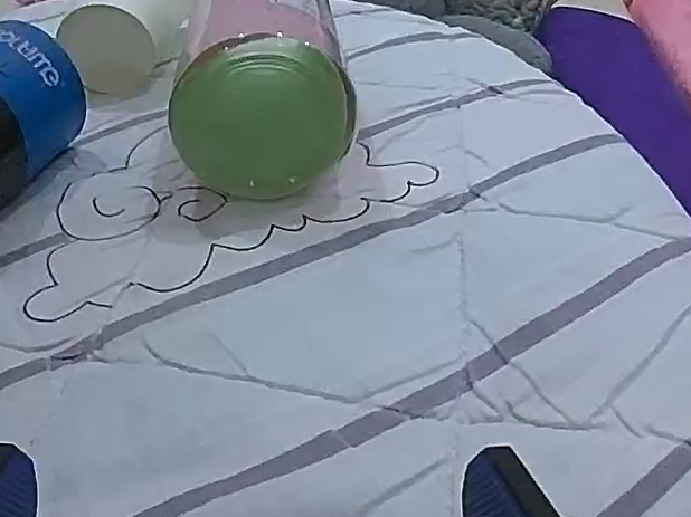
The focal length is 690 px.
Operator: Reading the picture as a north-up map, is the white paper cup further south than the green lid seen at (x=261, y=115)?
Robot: no
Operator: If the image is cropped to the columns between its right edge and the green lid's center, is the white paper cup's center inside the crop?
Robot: no
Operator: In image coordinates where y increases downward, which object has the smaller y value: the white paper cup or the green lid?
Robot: the white paper cup
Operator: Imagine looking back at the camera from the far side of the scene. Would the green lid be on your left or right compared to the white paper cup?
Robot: left
